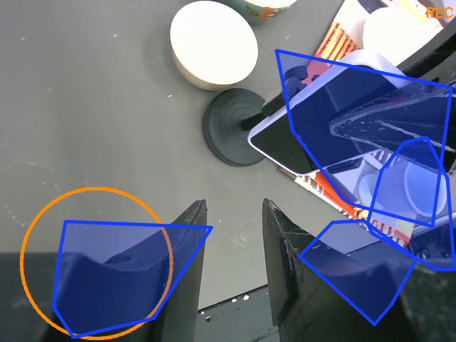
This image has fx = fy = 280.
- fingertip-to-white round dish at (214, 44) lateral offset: 2.5 centimeters to the left
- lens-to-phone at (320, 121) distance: 20.5 centimeters
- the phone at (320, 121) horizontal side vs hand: right
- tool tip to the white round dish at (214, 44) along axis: 26.8 centimeters
